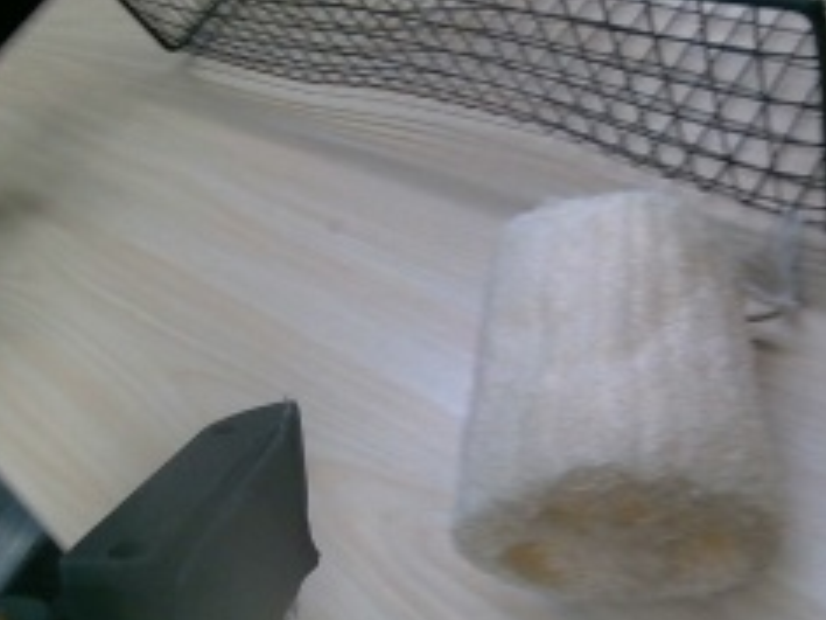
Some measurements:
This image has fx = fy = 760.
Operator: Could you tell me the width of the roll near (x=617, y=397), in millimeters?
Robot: ~55mm
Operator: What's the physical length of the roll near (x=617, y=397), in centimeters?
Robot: ~9cm
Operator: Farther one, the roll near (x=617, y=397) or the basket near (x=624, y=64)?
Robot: The basket
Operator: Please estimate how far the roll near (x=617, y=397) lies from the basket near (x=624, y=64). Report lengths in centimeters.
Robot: ~17cm
